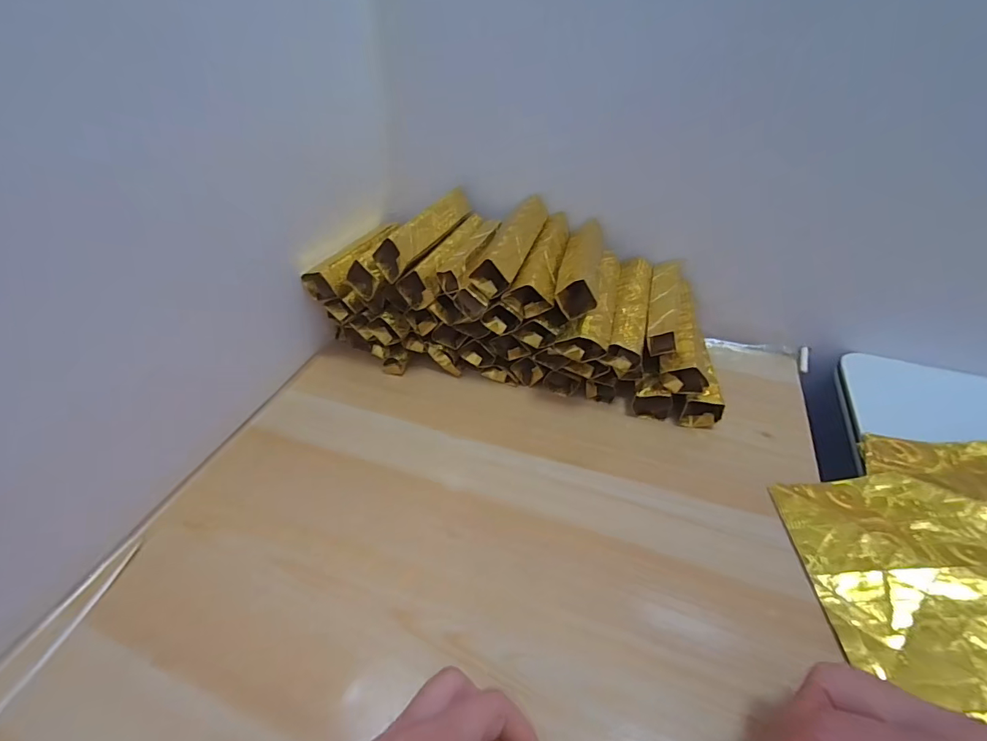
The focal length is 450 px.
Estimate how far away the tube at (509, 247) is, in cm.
40.6
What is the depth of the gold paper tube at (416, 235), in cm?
41.6
